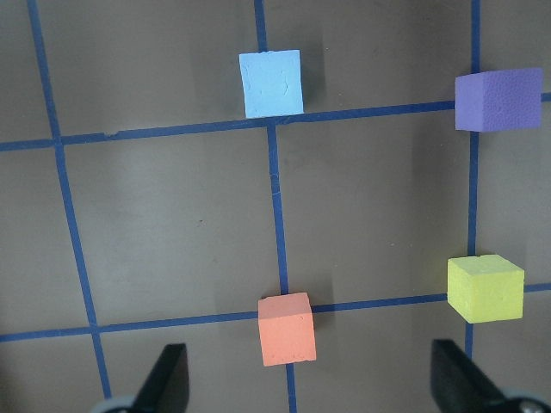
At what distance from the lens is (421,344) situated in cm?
52.6

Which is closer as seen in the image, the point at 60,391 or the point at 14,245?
the point at 14,245

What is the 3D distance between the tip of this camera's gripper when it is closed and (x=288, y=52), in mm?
307

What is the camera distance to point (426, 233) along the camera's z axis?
493 mm

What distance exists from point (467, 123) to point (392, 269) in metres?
0.193

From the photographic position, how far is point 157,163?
466mm

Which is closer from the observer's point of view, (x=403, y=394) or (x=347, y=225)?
(x=347, y=225)

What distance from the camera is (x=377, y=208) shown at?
0.485 meters

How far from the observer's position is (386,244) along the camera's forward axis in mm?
495

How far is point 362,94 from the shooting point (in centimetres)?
45.5

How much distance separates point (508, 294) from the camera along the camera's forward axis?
0.446 meters

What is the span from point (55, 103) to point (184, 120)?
145 millimetres

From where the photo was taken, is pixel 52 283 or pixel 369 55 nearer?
pixel 369 55

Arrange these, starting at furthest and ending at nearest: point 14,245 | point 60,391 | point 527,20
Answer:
point 60,391
point 14,245
point 527,20

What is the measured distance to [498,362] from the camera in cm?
53.4

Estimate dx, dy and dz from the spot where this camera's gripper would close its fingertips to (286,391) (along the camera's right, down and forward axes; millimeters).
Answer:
(0, 191, 376)

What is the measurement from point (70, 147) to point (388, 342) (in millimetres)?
459

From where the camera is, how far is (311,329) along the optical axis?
44.8 cm

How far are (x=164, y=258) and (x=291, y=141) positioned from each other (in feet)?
0.687

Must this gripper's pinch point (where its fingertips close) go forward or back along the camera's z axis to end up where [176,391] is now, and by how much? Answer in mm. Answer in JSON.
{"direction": "back", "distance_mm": 29}

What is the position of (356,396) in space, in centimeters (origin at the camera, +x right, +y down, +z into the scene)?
(10.7, 25.6, 54.0)

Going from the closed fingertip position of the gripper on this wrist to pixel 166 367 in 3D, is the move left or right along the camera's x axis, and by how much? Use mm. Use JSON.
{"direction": "left", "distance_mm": 47}

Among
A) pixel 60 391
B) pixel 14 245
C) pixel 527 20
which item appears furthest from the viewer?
pixel 60 391

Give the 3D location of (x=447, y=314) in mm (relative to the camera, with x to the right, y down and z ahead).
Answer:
(219, 140, 517)

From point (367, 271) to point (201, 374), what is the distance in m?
0.256

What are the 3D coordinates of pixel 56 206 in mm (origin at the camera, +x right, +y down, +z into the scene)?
(-261, -1, 473)

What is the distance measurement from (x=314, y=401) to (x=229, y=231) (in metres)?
0.263
